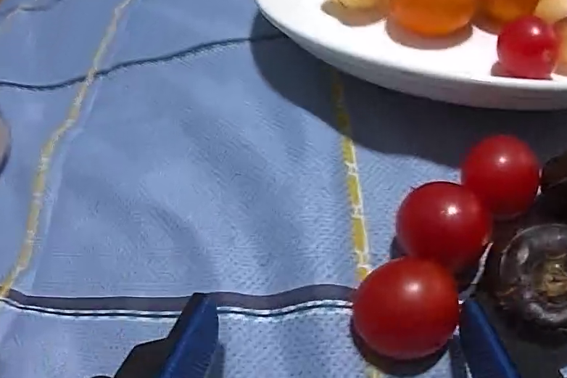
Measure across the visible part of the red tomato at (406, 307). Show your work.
Physical size ~ 2.9 cm
Opposite edges: (406, 257), (406, 359)
Size in the image = 359 - 257 = 102 px
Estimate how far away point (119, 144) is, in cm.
20.4
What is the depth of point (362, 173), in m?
0.176
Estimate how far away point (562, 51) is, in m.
0.183
